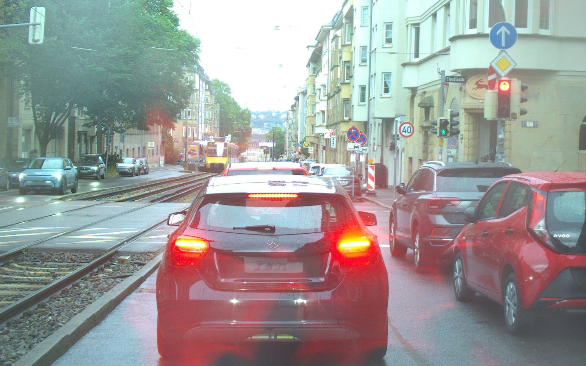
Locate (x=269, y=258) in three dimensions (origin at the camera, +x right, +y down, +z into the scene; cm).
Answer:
(-16, 57, 759)

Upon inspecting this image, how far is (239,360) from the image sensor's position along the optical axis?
7.57m

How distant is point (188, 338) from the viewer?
24.9ft

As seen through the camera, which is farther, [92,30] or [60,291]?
[92,30]

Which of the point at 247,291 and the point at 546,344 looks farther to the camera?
the point at 546,344

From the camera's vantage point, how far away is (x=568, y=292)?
899 centimetres

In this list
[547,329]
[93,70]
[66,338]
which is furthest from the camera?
[93,70]

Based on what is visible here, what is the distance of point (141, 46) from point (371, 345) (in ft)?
176

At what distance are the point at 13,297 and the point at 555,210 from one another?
659 cm

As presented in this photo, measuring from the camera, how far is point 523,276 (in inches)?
362

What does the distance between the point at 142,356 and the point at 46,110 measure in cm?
5269

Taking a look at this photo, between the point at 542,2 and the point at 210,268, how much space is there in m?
28.4

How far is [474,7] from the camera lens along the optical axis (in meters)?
34.9

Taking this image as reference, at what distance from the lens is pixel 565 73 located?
112 feet

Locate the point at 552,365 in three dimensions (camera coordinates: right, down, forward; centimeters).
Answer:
(204, 144, 815)

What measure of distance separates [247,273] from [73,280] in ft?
23.8

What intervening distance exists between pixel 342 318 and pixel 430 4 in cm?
4153

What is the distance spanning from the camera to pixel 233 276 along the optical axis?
298 inches

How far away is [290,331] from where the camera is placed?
7512 mm

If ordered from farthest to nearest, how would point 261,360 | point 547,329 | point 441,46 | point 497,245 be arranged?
1. point 441,46
2. point 497,245
3. point 547,329
4. point 261,360

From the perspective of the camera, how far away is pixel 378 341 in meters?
7.54

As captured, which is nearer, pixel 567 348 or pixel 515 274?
pixel 567 348

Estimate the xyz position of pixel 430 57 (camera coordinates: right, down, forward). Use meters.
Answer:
(6.38, -5.53, 47.73)
